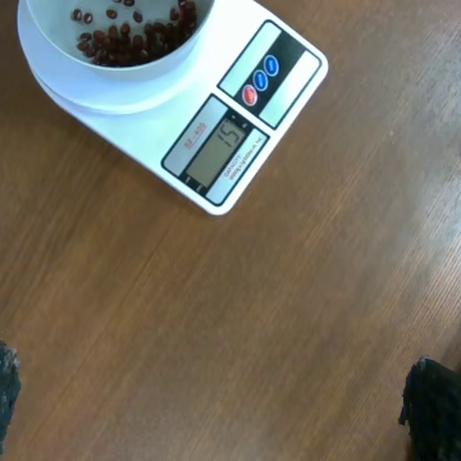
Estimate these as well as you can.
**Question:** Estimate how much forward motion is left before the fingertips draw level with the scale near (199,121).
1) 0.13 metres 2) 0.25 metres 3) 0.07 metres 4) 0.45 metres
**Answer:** 2

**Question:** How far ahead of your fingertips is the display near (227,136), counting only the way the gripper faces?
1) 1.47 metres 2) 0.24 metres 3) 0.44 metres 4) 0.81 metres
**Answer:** 2

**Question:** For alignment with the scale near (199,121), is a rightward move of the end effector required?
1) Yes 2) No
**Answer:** 2

